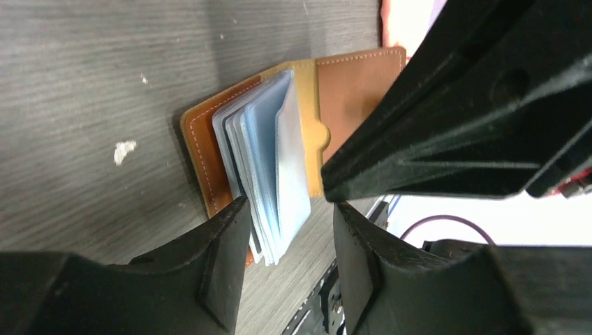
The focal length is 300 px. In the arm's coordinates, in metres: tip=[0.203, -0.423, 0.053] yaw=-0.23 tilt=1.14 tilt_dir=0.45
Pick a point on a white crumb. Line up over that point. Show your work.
White crumb: at (124, 146)
Where the gripper would land: (268, 200)
Offset right in the picture ≈ -0.057 m
Offset up in the picture ≈ 0.035 m
Picture right, in the arm's axes = (cos(yaw), sin(yaw)) = (cos(-0.23), sin(-0.23)) = (0.974, -0.228)
Picture up, in the arm's axes = (-sin(yaw), cos(yaw)) = (0.228, 0.974)
Move = offset right × picture right + offset up × picture up = -0.057 × (0.974, -0.228) + 0.035 × (0.228, 0.974) = (-0.048, 0.047) m
Goal = tip + move = (0.203, -0.423) + (-0.048, 0.047) = (0.155, -0.376) m
Distance to move = √((-0.048)² + 0.047²) = 0.067 m
Already lined up (within 0.02 m)? 0.067 ≥ 0.02, so no
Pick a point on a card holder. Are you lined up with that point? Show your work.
Card holder: at (342, 83)
Where the gripper would land: (268, 200)
Offset right in the picture ≈ 0.060 m
Offset up in the picture ≈ 0.059 m
Picture right, in the arm's axes = (cos(yaw), sin(yaw)) = (cos(-0.23), sin(-0.23)) = (0.974, -0.228)
Picture up, in the arm's axes = (-sin(yaw), cos(yaw)) = (0.228, 0.974)
Move = offset right × picture right + offset up × picture up = 0.060 × (0.974, -0.228) + 0.059 × (0.228, 0.974) = (0.072, 0.044) m
Goal = tip + move = (0.203, -0.423) + (0.072, 0.044) = (0.275, -0.379) m
Distance to move = √(0.072² + 0.044²) = 0.084 m
Lined up (within 0.02 m)? 0.084 ≥ 0.02, so no
